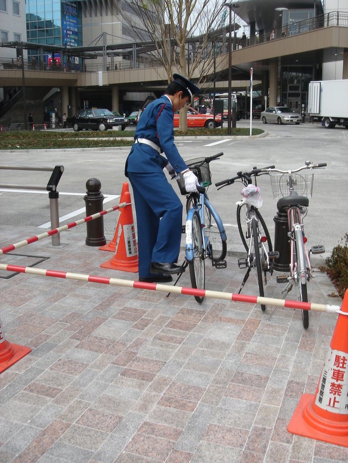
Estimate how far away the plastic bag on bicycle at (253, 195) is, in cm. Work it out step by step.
Opposite edges: (251, 184), (251, 205)
True span ≈ 21.1 cm
Apparent span = 205 - 184 = 21 px
Focal length ≈ 510 px
Distance = focal length × true span / apparent span = 510 × 21.1 / 21 = 512.4 cm
